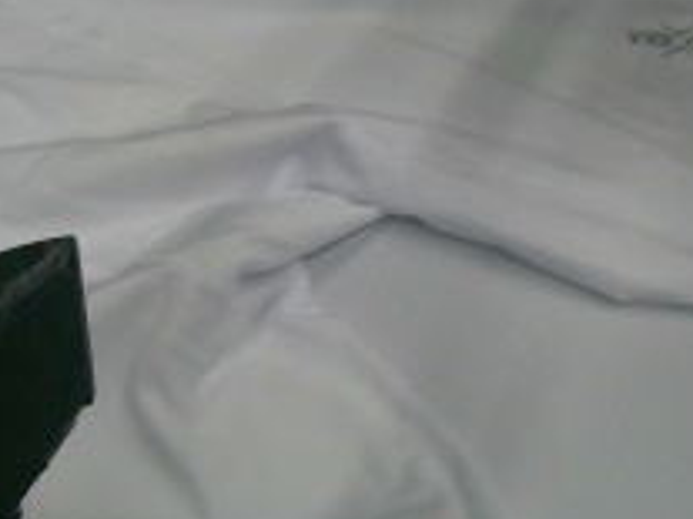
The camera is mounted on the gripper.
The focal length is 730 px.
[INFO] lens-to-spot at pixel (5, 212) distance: 26.2 cm.
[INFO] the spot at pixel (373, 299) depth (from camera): 24.7 cm.
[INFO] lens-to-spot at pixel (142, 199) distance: 26.5 cm.
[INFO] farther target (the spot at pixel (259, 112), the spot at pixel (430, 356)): The spot at pixel (259, 112).
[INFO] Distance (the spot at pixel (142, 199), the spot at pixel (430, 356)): 11.8 cm.
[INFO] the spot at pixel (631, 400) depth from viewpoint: 23.1 cm.
